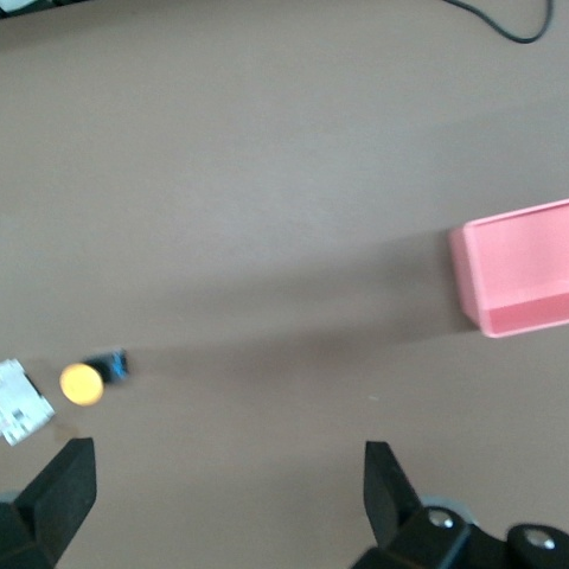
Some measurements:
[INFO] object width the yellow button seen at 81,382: 4.1 cm
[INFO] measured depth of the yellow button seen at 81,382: 44.1 cm
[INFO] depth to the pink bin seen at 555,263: 47.4 cm
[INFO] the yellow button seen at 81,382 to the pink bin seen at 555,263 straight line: 49.5 cm
